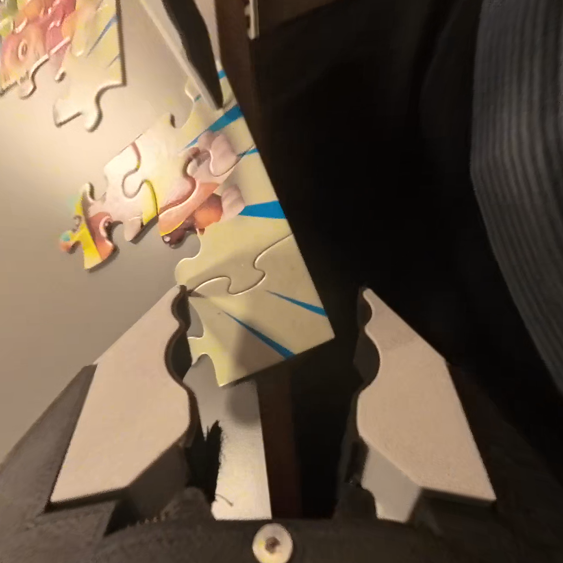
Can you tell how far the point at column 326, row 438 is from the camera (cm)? 14.4
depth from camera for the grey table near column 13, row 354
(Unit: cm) 20.8
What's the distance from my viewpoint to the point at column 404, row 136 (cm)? 18.6
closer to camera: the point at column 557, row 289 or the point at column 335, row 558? point at column 335, row 558
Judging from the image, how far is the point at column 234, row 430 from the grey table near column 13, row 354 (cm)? 17.3
